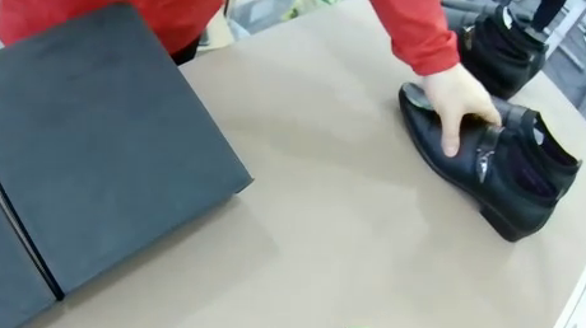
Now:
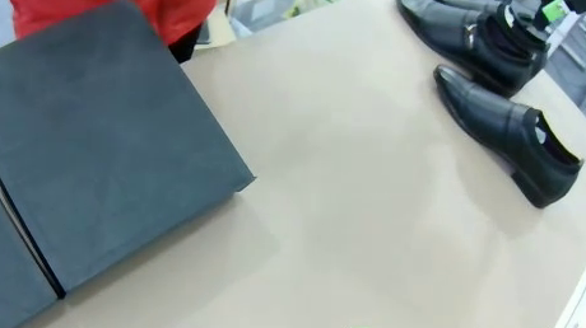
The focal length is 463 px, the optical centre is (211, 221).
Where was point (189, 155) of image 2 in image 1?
[187, 157]
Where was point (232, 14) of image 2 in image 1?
[230, 16]
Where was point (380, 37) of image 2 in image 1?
[378, 39]
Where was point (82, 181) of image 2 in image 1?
[80, 183]
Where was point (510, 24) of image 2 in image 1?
[508, 26]
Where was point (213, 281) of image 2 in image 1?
[211, 283]
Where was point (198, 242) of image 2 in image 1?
[196, 244]
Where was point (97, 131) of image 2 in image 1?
[95, 133]
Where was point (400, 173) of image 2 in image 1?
[398, 175]
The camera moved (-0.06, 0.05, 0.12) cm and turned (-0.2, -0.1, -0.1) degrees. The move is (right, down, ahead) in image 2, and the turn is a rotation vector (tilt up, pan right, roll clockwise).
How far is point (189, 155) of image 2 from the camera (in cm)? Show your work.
Match in image 1: (187, 157)
Lens distortion: small
Corrected for the turn = (187, 157) rotated by (0.2, 0.1, 0.1) degrees = (188, 155)
Shift in x = 188 − 189 = -1 px, too small to triangulate
Estimated depth ≈ 44.3 cm
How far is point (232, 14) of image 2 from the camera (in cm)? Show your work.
Match in image 1: (230, 16)
Lens distortion: too large to triangulate
Estimated depth ≈ 176.4 cm
